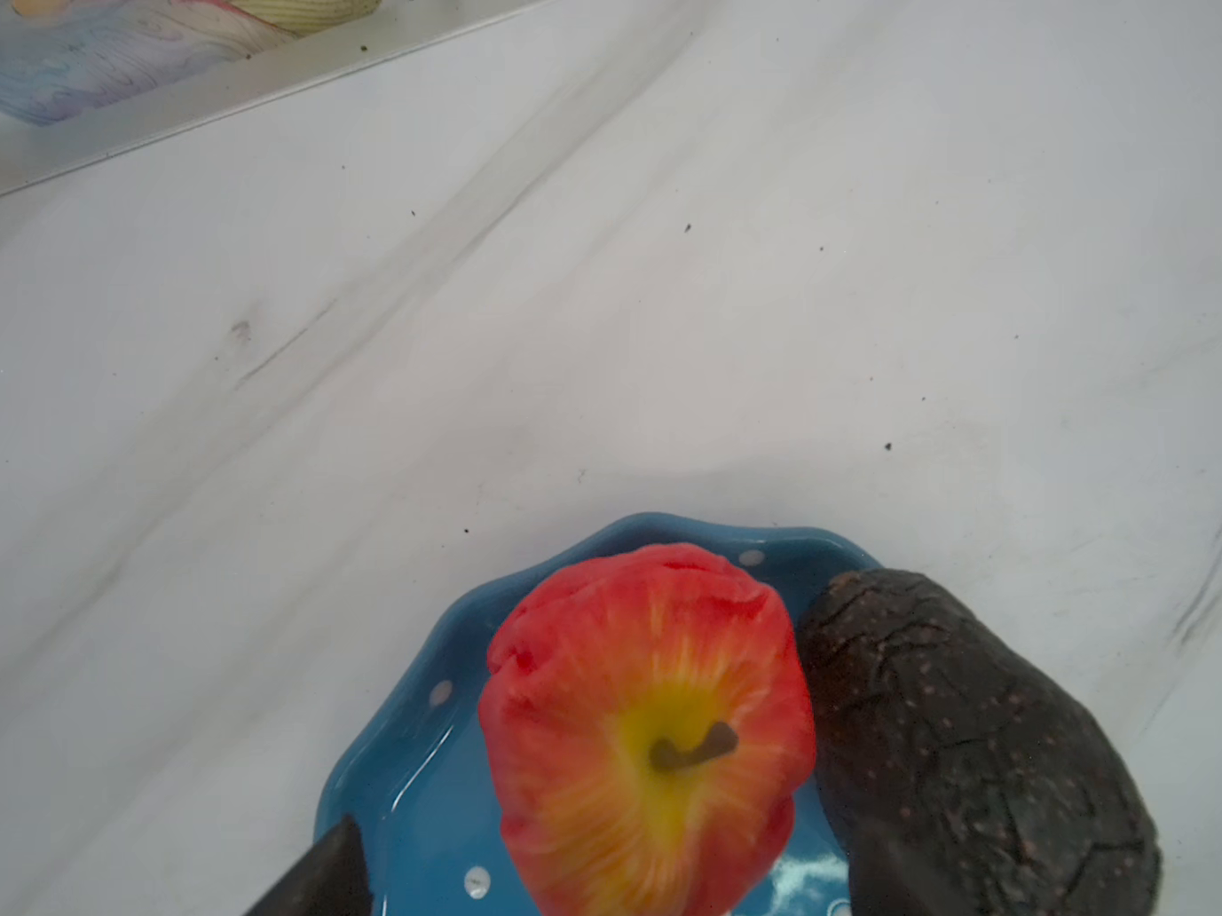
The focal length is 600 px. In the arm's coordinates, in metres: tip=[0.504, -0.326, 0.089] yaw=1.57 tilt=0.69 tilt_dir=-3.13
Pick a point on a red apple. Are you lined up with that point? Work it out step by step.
Red apple: at (643, 738)
Where the gripper would land if lowered vertically: (611, 856)
Offset right in the picture ~ 0.005 m
Offset up in the picture ~ 0.017 m
Picture right, in the arm's axes = (cos(yaw), sin(yaw)) = (cos(1.57), sin(1.57)) = (0.001, 1.000)
Picture up, in the arm's axes = (-sin(yaw), cos(yaw)) = (-1.000, 0.001)
Move = offset right * picture right + offset up * picture up = 0.005 * (0.001, 1.000) + 0.017 * (-1.000, 0.001) = (-0.017, 0.005) m
New position = tip + move = (0.504, -0.326) + (-0.017, 0.005) = (0.487, -0.321) m
Length of the move = sqrt((-0.017)**2 + 0.005**2) = 0.018 m
Lined up (within 0.02 m)? 0.018 < 0.02, so yes
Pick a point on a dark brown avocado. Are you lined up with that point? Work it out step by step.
Dark brown avocado: at (984, 764)
Where the gripper would land if lowered vertically: (611, 856)
Offset right in the picture ~ 0.066 m
Offset up in the picture ~ 0.011 m
Picture right, in the arm's axes = (cos(yaw), sin(yaw)) = (cos(1.57), sin(1.57)) = (0.001, 1.000)
Picture up, in the arm's axes = (-sin(yaw), cos(yaw)) = (-1.000, 0.001)
Move = offset right * picture right + offset up * picture up = 0.066 * (0.001, 1.000) + 0.011 * (-1.000, 0.001) = (-0.011, 0.066) m
New position = tip + move = (0.504, -0.326) + (-0.011, 0.066) = (0.493, -0.260) m
Length of the move = sqrt((-0.011)**2 + 0.066**2) = 0.067 m
Lined up (within 0.02 m)? 0.067 >= 0.02, so no
